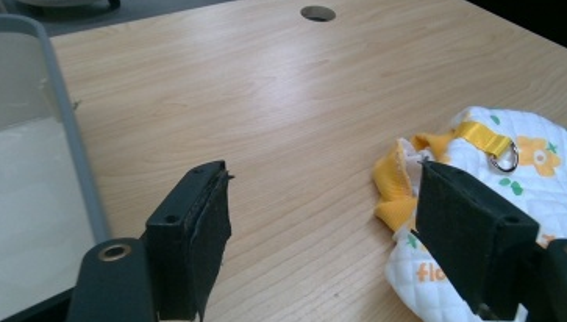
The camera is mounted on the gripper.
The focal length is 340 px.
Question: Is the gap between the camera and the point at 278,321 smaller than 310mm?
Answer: Yes

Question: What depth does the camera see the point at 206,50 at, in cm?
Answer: Maybe 39.0cm.

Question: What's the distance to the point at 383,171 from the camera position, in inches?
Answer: The depth is 10.2in.

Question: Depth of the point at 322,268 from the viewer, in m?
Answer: The depth is 0.221m.

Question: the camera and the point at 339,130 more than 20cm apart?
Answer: Yes

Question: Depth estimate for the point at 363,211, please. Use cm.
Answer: That's 25.3cm.

